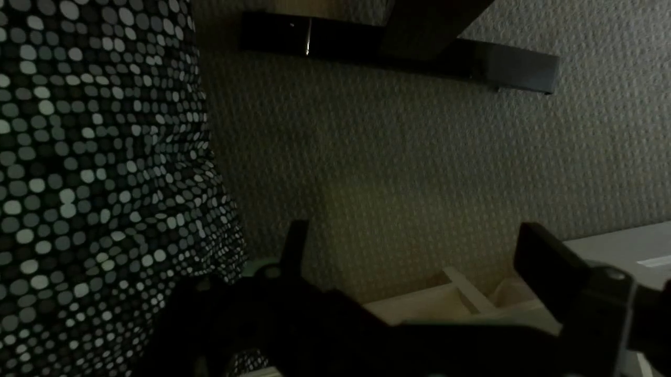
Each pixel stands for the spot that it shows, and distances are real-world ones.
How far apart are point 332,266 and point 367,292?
0.324 feet

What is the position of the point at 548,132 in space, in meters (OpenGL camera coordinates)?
(0.455, 0.124, -0.830)

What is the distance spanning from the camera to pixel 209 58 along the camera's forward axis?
0.81 m

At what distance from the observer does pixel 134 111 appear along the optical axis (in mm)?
292

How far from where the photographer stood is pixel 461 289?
73.6 cm

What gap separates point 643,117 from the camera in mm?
829

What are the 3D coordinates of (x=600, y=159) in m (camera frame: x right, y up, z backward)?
(0.571, 0.067, -0.836)

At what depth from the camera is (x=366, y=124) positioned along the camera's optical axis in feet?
2.71

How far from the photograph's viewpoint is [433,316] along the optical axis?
2.481ft

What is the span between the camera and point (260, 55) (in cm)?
81.1

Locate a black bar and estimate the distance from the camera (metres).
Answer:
(357, 42), 0.723 metres

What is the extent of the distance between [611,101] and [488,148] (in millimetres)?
280

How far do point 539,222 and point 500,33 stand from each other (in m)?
0.41

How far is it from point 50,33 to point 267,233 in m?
0.64

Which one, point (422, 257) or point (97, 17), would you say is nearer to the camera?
point (97, 17)

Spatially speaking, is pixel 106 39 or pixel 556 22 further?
pixel 556 22

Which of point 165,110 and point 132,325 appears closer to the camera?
point 132,325

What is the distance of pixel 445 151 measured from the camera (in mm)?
832
